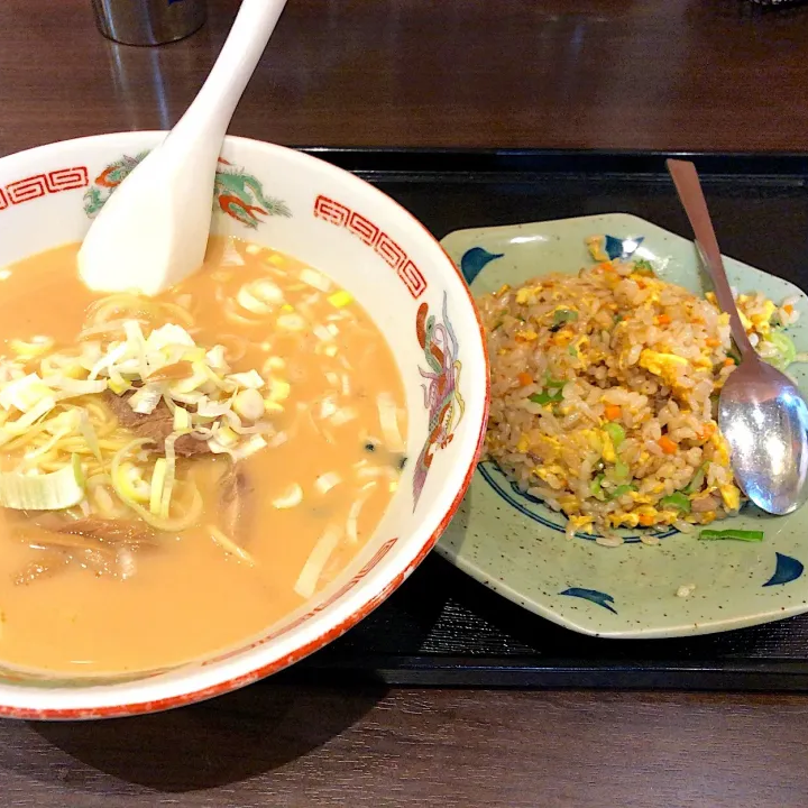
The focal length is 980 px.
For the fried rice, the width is 126 mm.
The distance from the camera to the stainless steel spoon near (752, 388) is 382 mm.
